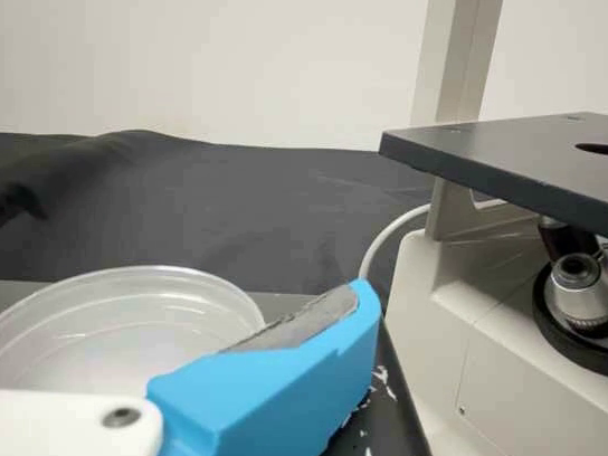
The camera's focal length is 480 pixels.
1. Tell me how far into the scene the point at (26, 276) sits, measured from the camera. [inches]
19.7
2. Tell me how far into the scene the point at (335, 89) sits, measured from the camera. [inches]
43.6
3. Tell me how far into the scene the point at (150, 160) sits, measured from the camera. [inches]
36.3
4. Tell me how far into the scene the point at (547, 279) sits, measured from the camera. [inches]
10.4
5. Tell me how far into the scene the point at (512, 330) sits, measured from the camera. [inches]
10.5
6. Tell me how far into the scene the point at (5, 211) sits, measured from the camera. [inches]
23.2
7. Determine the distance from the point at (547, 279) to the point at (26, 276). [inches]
18.9
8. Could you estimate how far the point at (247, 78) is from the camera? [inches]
43.7
